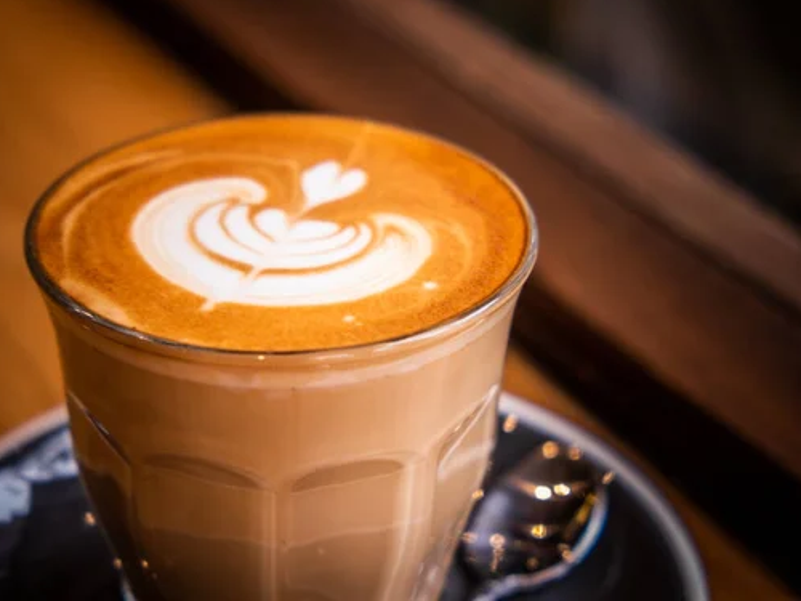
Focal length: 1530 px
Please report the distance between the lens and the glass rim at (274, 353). About 243 mm from the camera.
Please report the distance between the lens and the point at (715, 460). About 318 mm from the camera.
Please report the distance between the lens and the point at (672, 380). About 325 mm from the camera.
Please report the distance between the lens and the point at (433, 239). About 281 mm from the camera.
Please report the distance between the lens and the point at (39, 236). About 276 mm from the camera.
